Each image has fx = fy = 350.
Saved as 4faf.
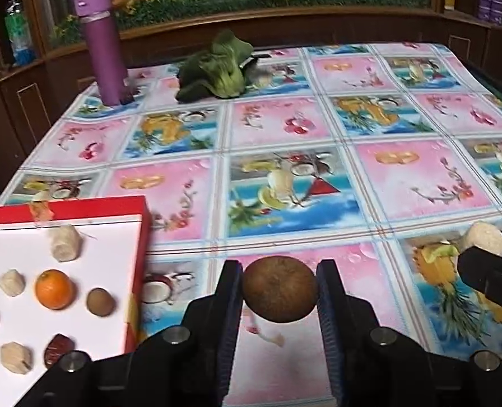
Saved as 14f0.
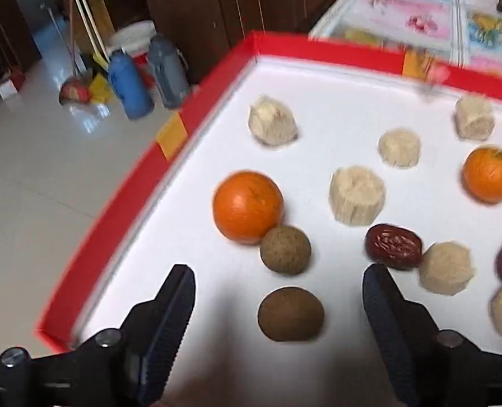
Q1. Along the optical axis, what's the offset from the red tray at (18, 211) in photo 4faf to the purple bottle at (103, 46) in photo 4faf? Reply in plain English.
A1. 19.1 cm more distance.

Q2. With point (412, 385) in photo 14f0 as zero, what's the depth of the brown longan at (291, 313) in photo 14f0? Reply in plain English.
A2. The brown longan at (291, 313) in photo 14f0 is 6.3 cm farther back.

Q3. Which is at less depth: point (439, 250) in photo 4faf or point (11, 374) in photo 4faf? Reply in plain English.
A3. Should be point (11, 374) in photo 4faf.

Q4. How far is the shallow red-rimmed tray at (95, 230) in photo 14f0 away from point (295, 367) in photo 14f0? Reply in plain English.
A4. Somewhere around 11.0 cm.

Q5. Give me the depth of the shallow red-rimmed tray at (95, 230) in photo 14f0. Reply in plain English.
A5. Somewhere near 15.5 cm.

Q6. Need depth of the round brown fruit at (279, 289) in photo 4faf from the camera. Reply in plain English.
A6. 10.1 cm from the camera.

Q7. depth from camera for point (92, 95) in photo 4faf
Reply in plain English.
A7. 58.0 cm.

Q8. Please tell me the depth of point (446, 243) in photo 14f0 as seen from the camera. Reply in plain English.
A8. 13.3 cm from the camera.

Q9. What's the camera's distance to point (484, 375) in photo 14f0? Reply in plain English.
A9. Roughly 5.9 cm.

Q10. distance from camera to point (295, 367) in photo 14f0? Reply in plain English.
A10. Estimated at 12.8 cm.

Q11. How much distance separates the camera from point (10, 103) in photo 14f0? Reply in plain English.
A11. It's roughly 221.0 cm from the lens.

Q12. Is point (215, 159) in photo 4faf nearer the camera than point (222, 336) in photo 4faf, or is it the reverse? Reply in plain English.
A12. Point (222, 336) in photo 4faf, I think.

